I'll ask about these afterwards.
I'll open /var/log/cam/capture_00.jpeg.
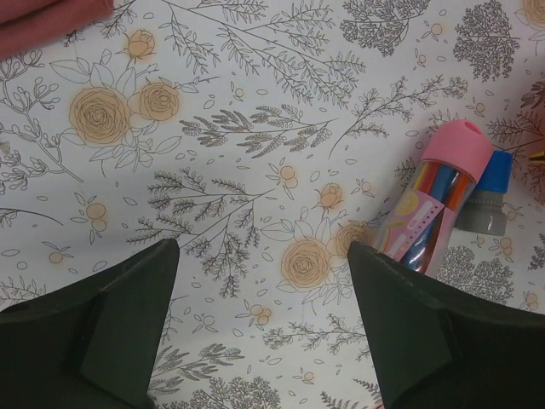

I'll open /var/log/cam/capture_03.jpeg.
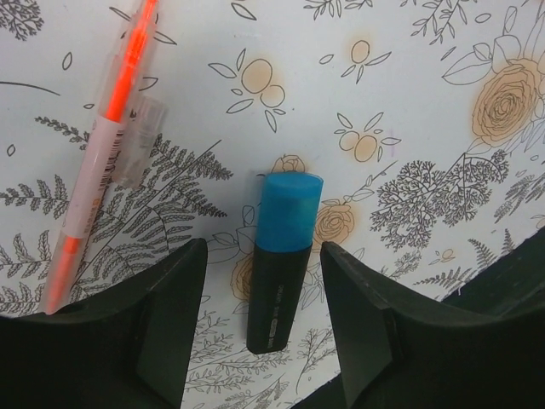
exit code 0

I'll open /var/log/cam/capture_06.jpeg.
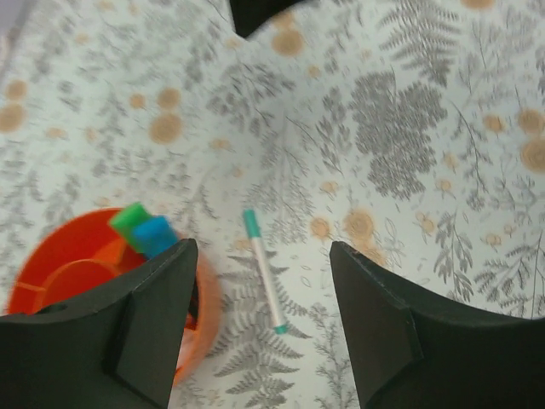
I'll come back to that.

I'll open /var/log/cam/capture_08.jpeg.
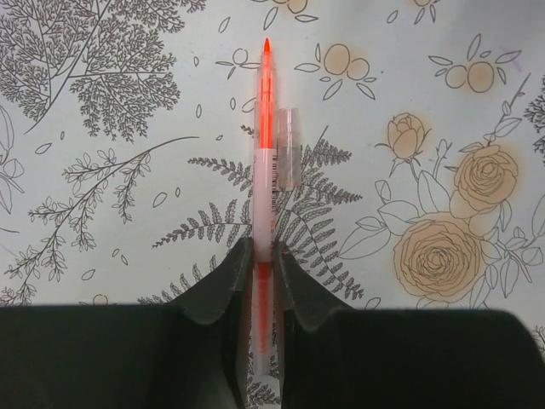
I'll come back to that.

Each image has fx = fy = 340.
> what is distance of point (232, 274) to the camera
4.0 inches
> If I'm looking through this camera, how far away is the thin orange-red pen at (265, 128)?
5.5 inches
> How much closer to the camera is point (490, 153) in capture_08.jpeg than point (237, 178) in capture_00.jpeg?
4.0 inches
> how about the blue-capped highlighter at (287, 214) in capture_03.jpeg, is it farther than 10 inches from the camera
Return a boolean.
false
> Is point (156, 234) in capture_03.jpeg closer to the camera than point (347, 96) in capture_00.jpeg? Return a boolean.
true
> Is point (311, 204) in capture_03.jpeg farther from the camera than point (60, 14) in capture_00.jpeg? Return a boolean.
false
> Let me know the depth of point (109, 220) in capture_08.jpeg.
6.1 inches
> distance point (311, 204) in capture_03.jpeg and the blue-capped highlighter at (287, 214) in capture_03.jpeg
0.4 inches
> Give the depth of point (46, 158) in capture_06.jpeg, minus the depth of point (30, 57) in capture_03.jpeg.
11.1 inches
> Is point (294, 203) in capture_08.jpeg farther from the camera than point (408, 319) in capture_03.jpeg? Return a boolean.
true
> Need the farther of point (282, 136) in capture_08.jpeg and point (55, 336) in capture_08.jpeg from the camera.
point (282, 136) in capture_08.jpeg
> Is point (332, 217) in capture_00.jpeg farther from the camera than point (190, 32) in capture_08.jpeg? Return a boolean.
true
